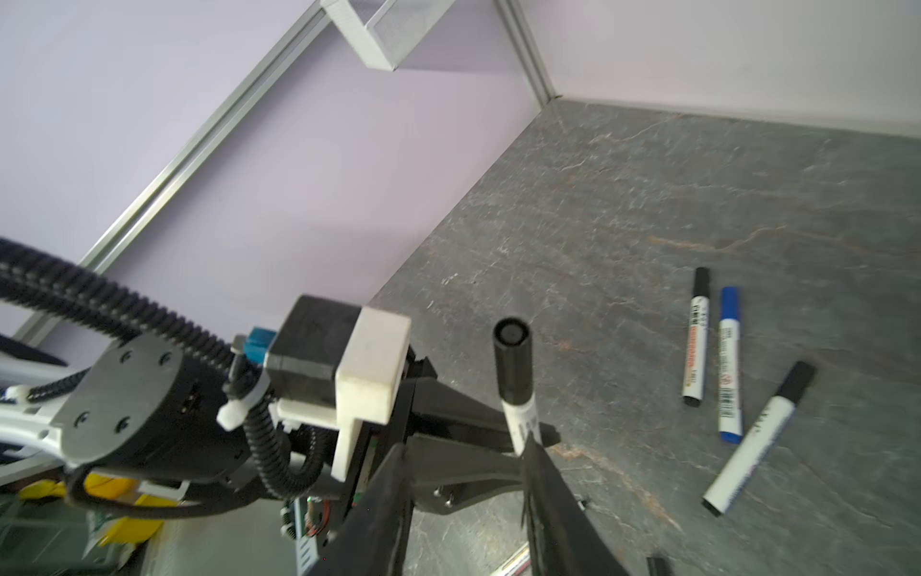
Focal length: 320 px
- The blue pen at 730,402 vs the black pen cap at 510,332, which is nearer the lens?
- the black pen cap
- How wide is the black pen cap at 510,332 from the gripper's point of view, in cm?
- about 1.2 centimetres
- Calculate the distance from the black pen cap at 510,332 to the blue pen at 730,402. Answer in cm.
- about 28.5 centimetres
